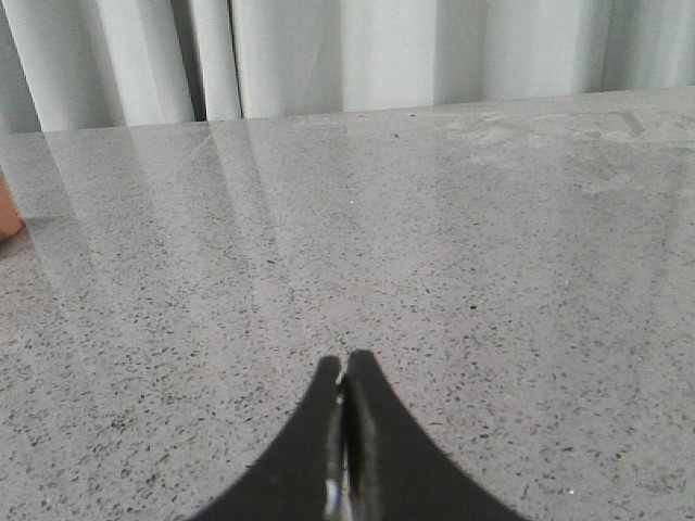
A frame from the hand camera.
From where the camera sits, does the spot at column 297, row 296 lie nearer than the spot at column 522, row 343?
A. No
B. Yes
A. No
Estimate the real-world distance between the spot at column 585, row 122 and the spot at column 584, row 499.
A. 87.5 cm
B. 61.7 cm
C. 43.5 cm
C. 43.5 cm
ok so the spot at column 584, row 499 and the spot at column 265, row 76, which one is further away from the camera in this shot
A. the spot at column 584, row 499
B. the spot at column 265, row 76
B. the spot at column 265, row 76
In three-dimensional space, how far apart are the spot at column 522, row 343 and the spot at column 297, row 296?
A. 11.8 cm
B. 18.1 cm
A. 11.8 cm
distance from camera to the spot at column 647, row 232?
A. 55.8 cm
B. 32.1 cm
B. 32.1 cm
